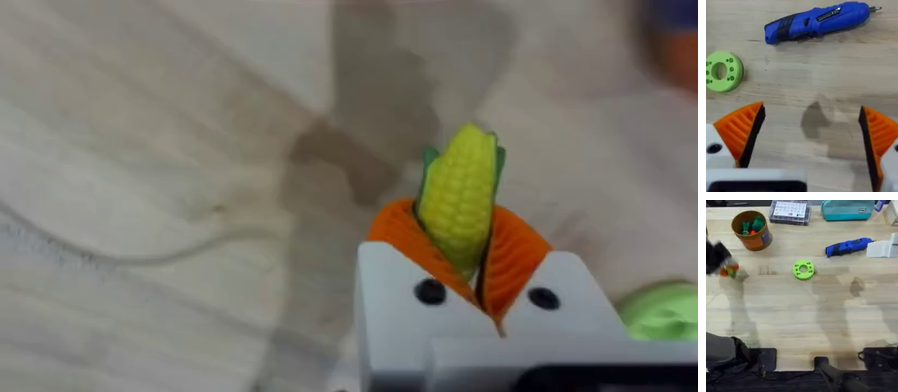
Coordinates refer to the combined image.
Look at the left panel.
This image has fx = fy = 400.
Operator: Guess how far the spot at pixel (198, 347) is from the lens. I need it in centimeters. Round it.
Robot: 28 cm
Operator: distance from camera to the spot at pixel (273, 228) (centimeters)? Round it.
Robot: 24 cm
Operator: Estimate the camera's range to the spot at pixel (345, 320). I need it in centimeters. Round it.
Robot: 28 cm
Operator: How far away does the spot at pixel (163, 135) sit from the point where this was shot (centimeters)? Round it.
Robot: 20 cm
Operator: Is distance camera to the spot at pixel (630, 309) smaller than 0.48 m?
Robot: yes
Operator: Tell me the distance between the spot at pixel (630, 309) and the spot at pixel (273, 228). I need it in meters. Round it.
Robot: 0.30 m
